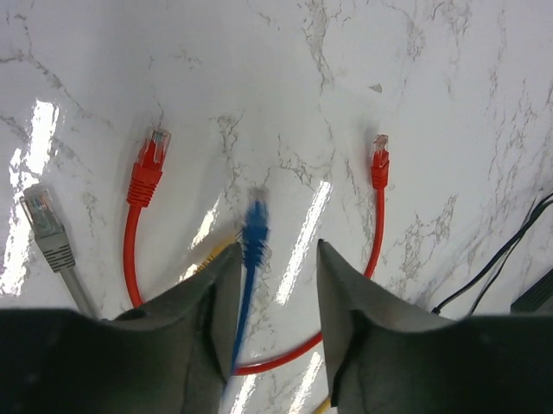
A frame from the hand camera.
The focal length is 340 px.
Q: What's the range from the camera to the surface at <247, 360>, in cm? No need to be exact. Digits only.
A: 27
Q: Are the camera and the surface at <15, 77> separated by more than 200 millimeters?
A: no
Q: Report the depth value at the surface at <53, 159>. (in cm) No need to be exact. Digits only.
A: 16
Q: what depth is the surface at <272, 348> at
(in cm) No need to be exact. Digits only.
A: 28
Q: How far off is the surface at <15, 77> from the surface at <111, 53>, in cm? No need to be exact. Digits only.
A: 4
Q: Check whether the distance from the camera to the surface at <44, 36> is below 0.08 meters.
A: no
